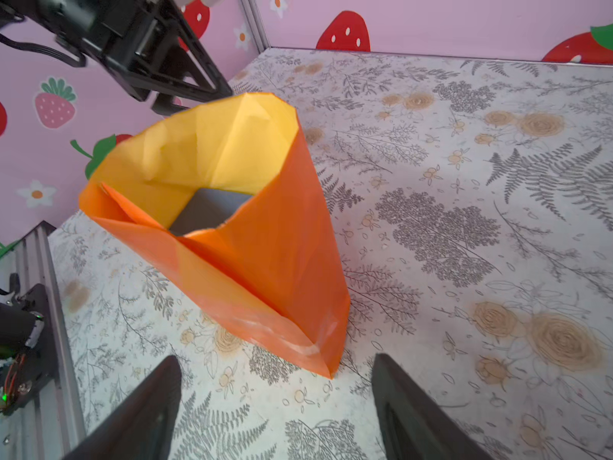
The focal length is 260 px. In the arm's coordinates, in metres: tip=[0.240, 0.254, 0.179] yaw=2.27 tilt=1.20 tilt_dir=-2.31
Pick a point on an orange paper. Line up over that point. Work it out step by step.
Orange paper: at (259, 269)
Where the gripper would land: (339, 424)
Gap right in the picture: about -0.008 m
Gap up in the picture: about 0.039 m
Picture right, in the arm's axes = (cos(yaw), sin(yaw)) = (cos(2.27), sin(2.27)) = (-0.644, 0.765)
Picture up, in the arm's axes = (-sin(yaw), cos(yaw)) = (-0.765, -0.644)
Move = gap right * picture right + gap up * picture up = -0.008 * (-0.644, 0.765) + 0.039 * (-0.765, -0.644) = (-0.025, -0.031) m
Goal = tip + move = (0.240, 0.254) + (-0.025, -0.031) = (0.215, 0.223) m
Length of the move = sqrt((-0.025)^2 + (-0.031)^2) = 0.040 m
Lined up to begin with (within 0.02 m)? 0.040 >= 0.02, so no
